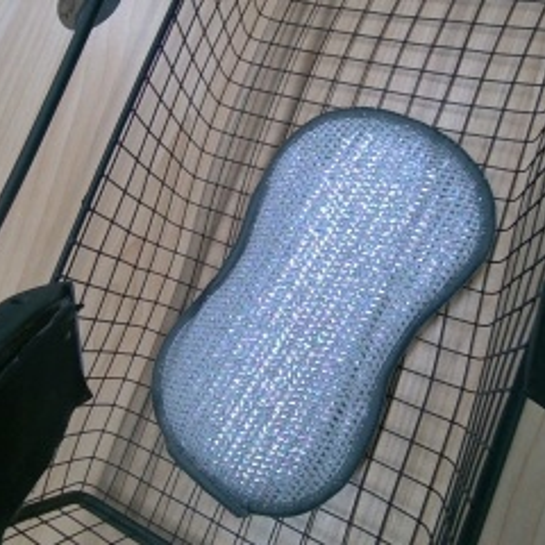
<question>How much does the silver sponge at (369,232) measure along its longest side? A rough figure will do.</question>
<answer>0.17m</answer>
<question>Jaw opening for the silver sponge at (369,232)? A rough figure will do.</question>
<answer>0.08m</answer>
<question>Estimate the distance from the camera to the silver sponge at (369,232). A rough figure will do.</question>
<answer>0.20m</answer>
